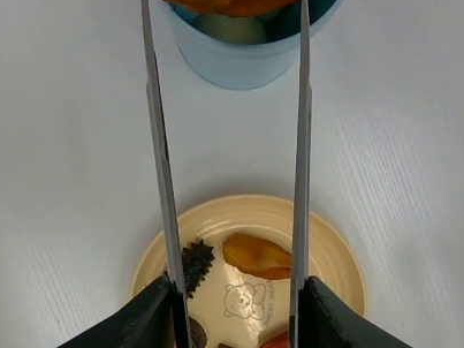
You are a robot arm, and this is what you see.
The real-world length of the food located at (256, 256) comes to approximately 0.060 m.
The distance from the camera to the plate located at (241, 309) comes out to 0.398 m.
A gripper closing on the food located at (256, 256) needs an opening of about 0.032 m.
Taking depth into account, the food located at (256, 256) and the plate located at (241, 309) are 0.055 m apart.
